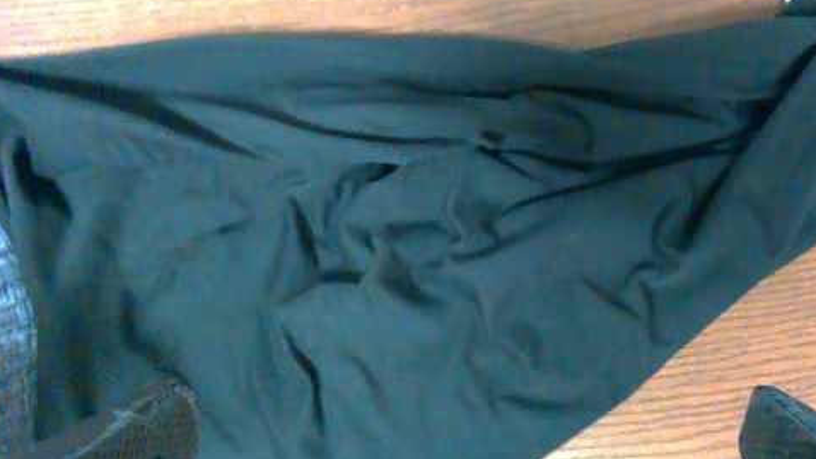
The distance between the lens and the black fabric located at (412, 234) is 321 mm.
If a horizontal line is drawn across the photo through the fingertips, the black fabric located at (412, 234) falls above it.
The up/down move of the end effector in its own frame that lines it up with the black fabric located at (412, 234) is 68 mm down.
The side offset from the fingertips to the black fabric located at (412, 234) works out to 35 mm left.
